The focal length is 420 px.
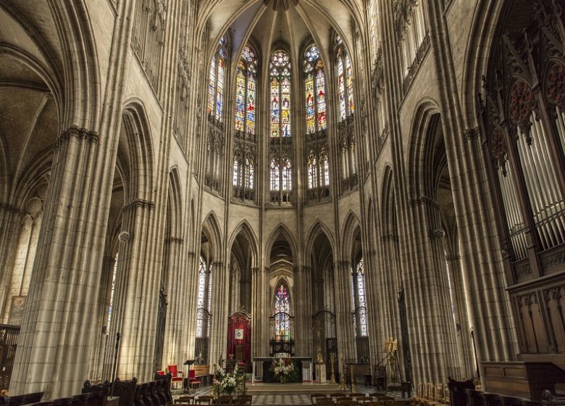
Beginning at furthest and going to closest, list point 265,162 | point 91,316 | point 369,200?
point 265,162, point 369,200, point 91,316

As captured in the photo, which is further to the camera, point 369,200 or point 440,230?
point 369,200

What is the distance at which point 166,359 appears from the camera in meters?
20.5

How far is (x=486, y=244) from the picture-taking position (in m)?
10.4

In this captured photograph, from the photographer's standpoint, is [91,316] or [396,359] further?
[396,359]

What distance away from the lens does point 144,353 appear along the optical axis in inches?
595

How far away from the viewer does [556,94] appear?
764cm

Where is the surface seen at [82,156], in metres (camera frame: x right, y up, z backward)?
(-5.22, 1.22, -11.06)

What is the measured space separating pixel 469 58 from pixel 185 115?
15.9 meters

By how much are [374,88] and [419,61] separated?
7.83m

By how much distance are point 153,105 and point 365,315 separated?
69.9 feet

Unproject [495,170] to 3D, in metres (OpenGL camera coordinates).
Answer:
(4.99, 0.75, -9.88)

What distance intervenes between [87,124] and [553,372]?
1148cm

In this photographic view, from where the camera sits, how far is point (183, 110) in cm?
2272

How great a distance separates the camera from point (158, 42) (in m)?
18.1

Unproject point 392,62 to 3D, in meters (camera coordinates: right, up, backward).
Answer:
(4.91, 6.27, -18.91)

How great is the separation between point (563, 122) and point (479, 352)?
18.6 feet

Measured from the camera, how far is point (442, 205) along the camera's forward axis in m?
26.2

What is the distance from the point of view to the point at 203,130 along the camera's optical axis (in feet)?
87.9

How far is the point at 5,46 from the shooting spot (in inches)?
550

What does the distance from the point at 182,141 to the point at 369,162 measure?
34.0 ft

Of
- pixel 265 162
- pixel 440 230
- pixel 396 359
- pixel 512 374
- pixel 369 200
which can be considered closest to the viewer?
pixel 512 374

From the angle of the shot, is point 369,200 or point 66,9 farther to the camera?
point 369,200
